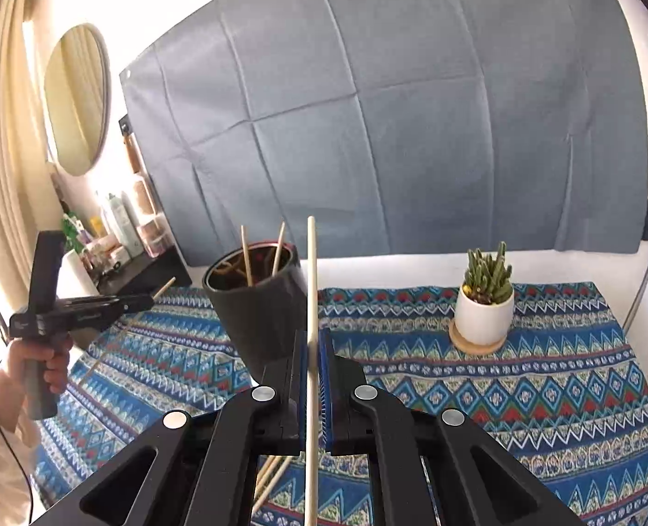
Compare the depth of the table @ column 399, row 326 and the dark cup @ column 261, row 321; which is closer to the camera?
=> The dark cup
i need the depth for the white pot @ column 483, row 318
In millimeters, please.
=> 285 mm
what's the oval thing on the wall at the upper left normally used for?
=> looking at your reflection
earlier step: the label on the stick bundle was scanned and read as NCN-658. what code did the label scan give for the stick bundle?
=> the label scan gave NCN-658.
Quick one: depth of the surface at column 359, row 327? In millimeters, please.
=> 410 mm
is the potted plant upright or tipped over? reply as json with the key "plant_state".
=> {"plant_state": "upright"}
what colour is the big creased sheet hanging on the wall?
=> dark grey
